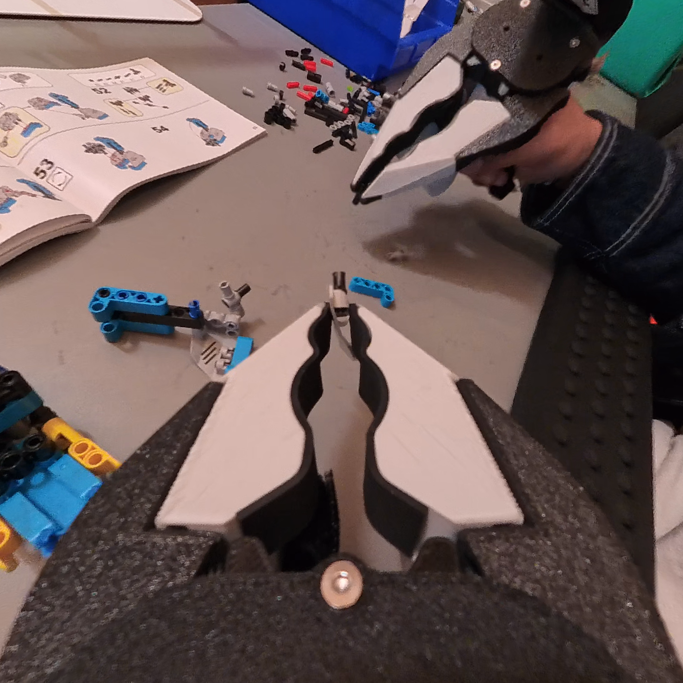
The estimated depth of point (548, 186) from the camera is 12.3 in.
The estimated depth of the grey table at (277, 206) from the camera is 11.3 in.
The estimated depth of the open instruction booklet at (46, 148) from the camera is 8.9 in.
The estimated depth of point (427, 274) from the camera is 11.9 in.
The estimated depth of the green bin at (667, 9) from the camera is 36.9 in.
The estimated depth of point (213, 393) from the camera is 3.6 in.
